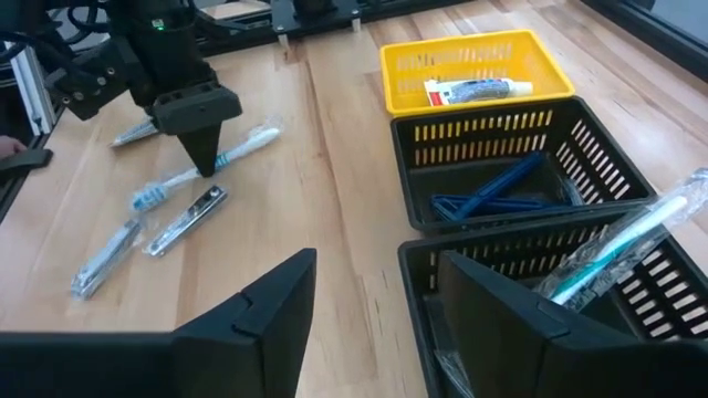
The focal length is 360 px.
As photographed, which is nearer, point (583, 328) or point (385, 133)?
point (583, 328)

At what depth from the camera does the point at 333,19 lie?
49.8cm

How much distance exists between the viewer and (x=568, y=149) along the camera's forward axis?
295 millimetres

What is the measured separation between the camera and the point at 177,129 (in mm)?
251

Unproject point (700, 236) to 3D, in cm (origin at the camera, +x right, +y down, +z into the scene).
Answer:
(25.3, 2.5, 25.8)

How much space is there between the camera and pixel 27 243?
1.084 feet

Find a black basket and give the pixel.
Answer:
(597, 304)

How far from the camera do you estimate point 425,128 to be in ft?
0.990

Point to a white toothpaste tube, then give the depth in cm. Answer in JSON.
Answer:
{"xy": [477, 92], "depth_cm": 33.6}

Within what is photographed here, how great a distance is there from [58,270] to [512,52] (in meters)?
0.472

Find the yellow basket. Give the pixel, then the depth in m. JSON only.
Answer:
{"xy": [477, 66], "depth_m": 0.381}

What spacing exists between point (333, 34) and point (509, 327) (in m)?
0.520

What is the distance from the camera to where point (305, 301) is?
8.9cm

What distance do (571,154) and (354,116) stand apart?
20.9 centimetres

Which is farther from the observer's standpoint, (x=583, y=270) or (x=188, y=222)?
(x=188, y=222)

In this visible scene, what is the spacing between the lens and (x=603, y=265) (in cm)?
19.9

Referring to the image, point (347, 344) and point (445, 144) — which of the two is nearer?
point (347, 344)

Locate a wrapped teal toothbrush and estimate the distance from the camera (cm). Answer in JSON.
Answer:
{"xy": [630, 238], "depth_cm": 20.0}

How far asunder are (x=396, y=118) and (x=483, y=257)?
0.132 m

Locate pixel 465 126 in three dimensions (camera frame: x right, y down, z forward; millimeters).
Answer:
(96, -63, 302)

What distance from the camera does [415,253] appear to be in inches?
8.70
